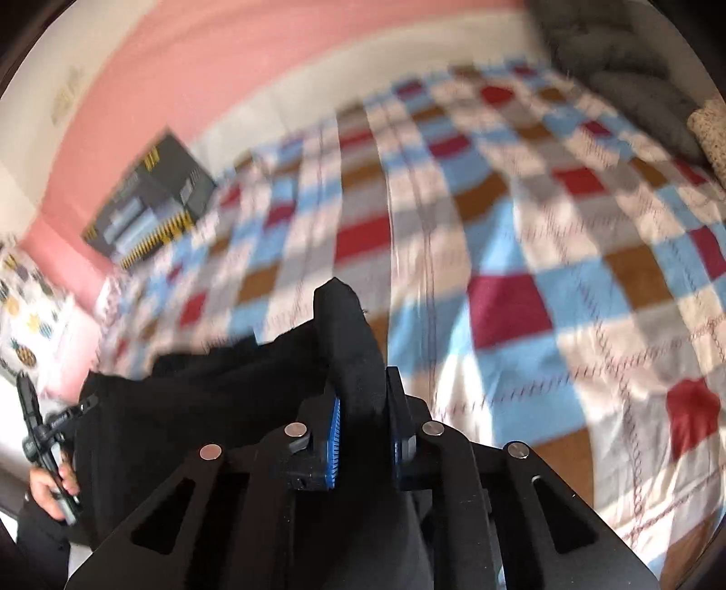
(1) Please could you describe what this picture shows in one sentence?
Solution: A gripper holds up a piece of dark fabric over a bed with a multicoloured checked cover, while a hand with another gripper holds the fabric at the left.
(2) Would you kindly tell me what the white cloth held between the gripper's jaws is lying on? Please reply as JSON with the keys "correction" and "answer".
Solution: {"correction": "The cloth between the gripper's jaws is black, not white.", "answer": "It is over a patchwork-patterned bedspread."}
(3) Find out if the checked bedspread at 522,218 is farther than 10 centimetres from the camera
Reply YES or NO.
Solution: YES
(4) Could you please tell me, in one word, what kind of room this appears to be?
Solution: Bedroom
(5) What is the depth value of the spot at 261,260?
Solution: 39.9 centimetres
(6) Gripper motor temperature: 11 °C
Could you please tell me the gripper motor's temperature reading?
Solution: The gripper motor temperature reads 11 °C.
(7) Which is the more faraway one, the spot at 125,299 or the spot at 365,214?
Solution: the spot at 125,299
(8) How much distance separates the camera from the spot at 333,231?
Solution: 36.5 centimetres
